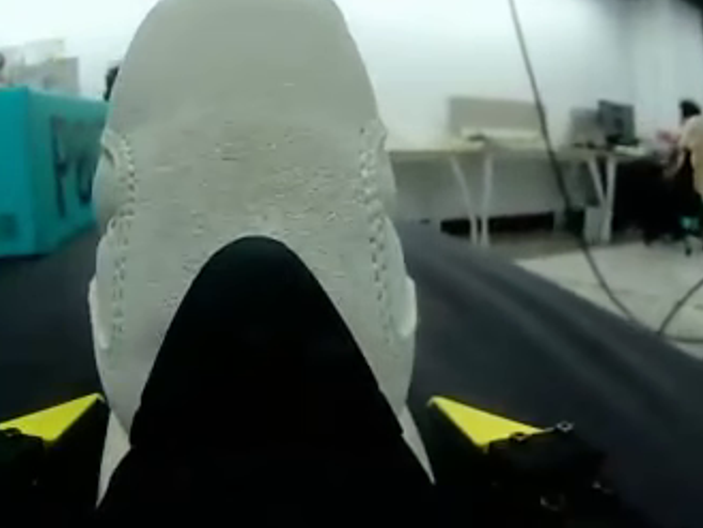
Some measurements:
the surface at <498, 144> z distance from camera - 10 ft.
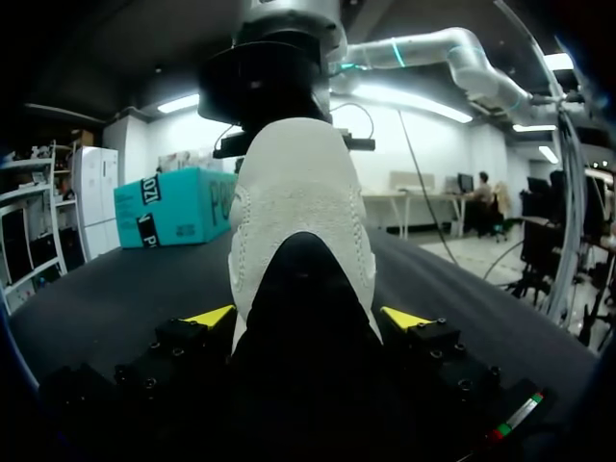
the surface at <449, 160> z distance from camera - 11 ft.
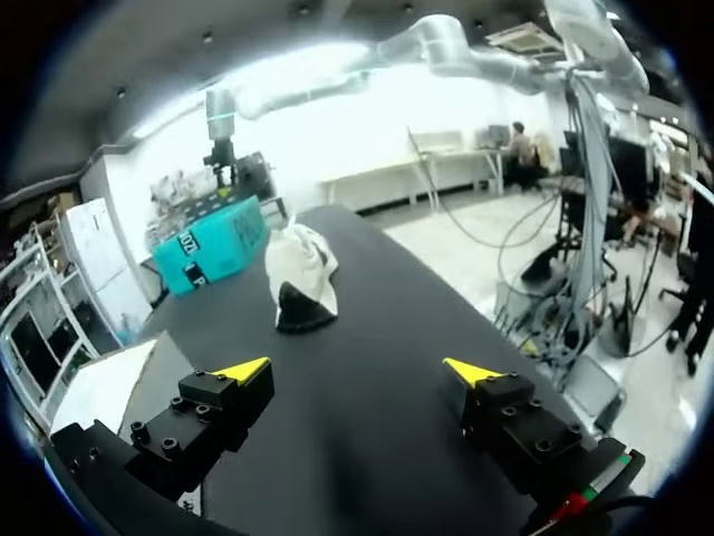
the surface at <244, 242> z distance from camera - 2 ft.
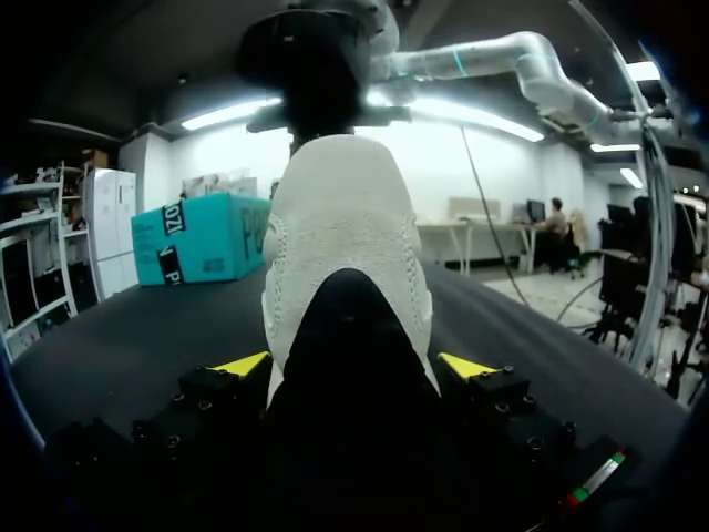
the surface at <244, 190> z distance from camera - 8 ft.
